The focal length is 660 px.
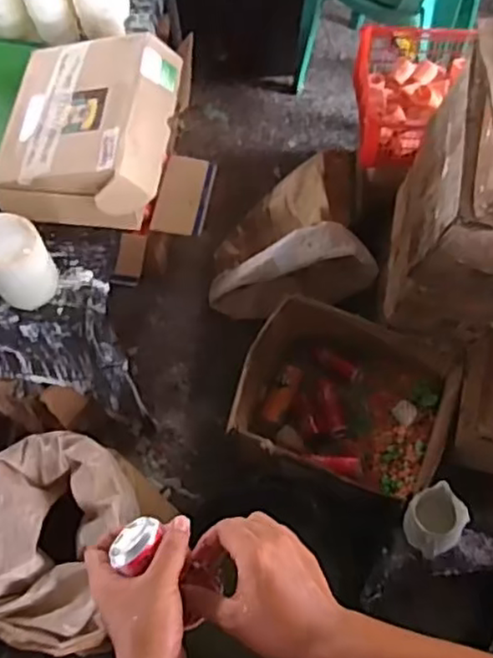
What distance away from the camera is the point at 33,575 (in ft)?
3.636

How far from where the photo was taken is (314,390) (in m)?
1.496

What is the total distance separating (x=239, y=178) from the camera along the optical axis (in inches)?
72.39

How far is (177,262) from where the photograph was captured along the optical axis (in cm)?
167.3

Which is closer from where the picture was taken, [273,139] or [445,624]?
[445,624]

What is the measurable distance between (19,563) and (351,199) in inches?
43.68

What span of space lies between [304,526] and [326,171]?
0.803 metres

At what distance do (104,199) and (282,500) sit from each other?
2.079 feet

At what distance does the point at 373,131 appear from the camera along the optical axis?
1.465 metres

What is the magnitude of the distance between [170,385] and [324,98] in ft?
3.122

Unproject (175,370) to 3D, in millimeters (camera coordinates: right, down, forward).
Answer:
(-162, 108, 1613)

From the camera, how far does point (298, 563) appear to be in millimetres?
536

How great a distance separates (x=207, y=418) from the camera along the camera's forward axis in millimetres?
1564

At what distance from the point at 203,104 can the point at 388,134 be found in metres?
0.688

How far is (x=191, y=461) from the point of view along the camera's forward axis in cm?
151.3

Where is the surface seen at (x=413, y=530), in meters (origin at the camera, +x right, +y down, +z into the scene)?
(0.277, 0.333, 1.047)

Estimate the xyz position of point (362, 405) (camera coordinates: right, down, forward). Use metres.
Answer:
(0.269, 0.178, 1.478)

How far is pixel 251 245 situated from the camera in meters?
1.636

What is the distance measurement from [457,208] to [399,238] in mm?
365
